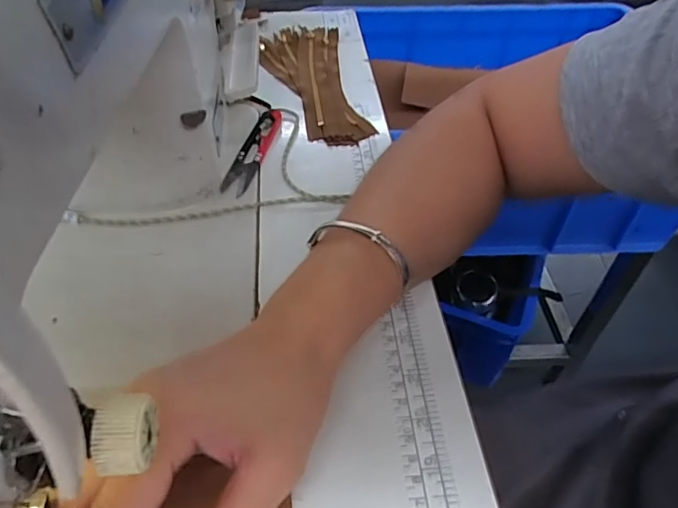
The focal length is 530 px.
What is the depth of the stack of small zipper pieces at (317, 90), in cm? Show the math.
Edges: (291, 27), (337, 146)
True span ≈ 12.5 cm
Apparent span = √((337 - 291)² + (146 - 27)²) = 128 px
Depth = focal length × true span / apparent span = 530 × 12.5 / 128 = 51.8 cm
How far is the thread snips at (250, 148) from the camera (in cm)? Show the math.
Edges: (271, 109), (224, 192)
True span ≈ 7.9 cm
Apparent span = √((271 - 224)² + (192 - 109)²) = 95 px
Depth = focal length × true span / apparent span = 530 × 7.9 / 95 = 44.1 cm
